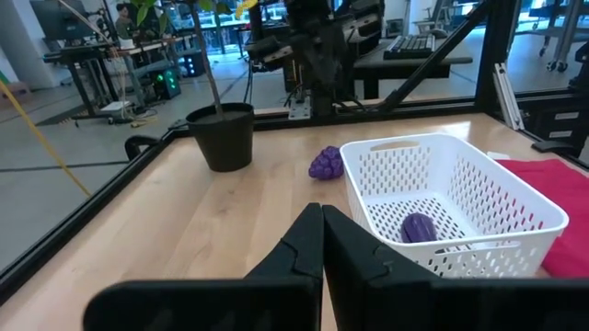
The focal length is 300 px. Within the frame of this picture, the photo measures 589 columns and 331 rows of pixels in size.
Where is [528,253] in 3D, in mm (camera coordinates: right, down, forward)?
(181, 66, 230)

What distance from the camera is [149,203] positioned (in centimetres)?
47.8

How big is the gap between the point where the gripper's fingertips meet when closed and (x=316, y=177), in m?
0.370

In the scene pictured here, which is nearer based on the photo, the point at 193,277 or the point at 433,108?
the point at 193,277

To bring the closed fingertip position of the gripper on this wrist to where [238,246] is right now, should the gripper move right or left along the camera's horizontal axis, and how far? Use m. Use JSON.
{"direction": "left", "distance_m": 0.081}

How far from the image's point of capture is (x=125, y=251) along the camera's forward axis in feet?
1.250

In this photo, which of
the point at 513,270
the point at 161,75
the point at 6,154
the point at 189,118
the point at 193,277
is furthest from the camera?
the point at 161,75

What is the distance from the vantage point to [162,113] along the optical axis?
151.70 inches

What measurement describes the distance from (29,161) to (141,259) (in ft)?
12.634

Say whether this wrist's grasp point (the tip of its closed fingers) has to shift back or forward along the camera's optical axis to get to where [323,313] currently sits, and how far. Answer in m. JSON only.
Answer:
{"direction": "forward", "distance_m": 0.164}

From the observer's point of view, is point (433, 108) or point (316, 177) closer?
point (316, 177)

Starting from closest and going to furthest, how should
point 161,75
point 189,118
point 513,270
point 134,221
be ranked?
1. point 513,270
2. point 134,221
3. point 189,118
4. point 161,75

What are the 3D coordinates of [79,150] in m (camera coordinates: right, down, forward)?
(-2.394, -0.204, 3.251)

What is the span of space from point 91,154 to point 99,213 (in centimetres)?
325.2

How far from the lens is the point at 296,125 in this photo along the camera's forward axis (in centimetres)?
70.4

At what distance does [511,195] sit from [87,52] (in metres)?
4.554

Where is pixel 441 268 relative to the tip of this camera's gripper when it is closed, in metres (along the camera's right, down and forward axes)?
(0.106, 0.061, 0.129)

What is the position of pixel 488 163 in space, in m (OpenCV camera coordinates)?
(0.202, -0.006, 0.312)

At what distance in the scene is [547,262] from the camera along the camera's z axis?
0.937ft

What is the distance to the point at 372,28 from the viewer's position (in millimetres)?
421

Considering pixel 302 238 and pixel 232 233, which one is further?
pixel 232 233

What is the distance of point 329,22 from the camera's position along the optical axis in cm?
40.8

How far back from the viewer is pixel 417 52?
3.061 feet

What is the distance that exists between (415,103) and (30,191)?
315.1cm

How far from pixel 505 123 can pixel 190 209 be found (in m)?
0.619

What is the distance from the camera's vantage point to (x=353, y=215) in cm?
35.1

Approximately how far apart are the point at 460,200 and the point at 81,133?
179.34 inches
